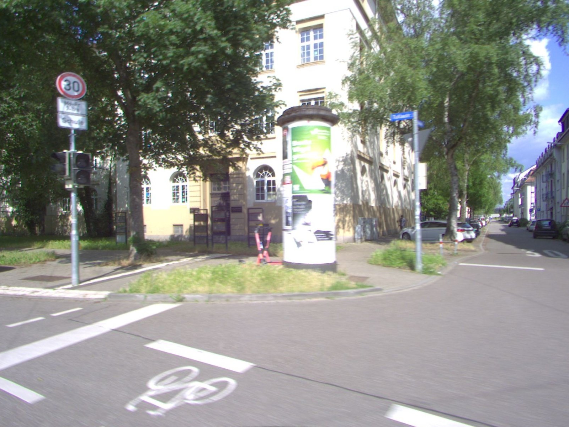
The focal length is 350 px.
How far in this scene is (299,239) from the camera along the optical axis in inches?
345

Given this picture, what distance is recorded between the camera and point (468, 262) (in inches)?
527

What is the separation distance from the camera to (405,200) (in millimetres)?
37640

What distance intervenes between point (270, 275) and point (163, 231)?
19894 mm

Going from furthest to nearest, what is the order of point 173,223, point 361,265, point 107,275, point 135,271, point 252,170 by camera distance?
1. point 173,223
2. point 252,170
3. point 361,265
4. point 135,271
5. point 107,275

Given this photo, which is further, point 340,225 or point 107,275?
point 340,225

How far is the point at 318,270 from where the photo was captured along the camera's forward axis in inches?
299

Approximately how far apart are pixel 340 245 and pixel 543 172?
59907 millimetres

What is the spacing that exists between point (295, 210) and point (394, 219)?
25.0 metres

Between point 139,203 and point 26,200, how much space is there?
31.5 metres

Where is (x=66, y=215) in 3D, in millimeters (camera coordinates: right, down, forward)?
(-23973, 194, 37630)

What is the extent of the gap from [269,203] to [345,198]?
493cm

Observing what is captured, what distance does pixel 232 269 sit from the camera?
7.94 m

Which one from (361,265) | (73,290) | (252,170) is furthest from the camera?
(252,170)

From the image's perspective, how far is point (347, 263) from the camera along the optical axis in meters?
12.1

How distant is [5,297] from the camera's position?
6.94 meters

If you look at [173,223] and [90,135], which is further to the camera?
[173,223]

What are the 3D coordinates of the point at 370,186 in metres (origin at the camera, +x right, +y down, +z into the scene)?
(6.21, -1.86, 25.35)

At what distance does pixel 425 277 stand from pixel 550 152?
59.2 m

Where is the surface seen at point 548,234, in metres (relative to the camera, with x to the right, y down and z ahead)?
(20.77, 1.58, 28.11)

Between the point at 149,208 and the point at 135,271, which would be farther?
the point at 149,208

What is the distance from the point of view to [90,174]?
323 inches

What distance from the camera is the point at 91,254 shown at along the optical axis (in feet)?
48.3
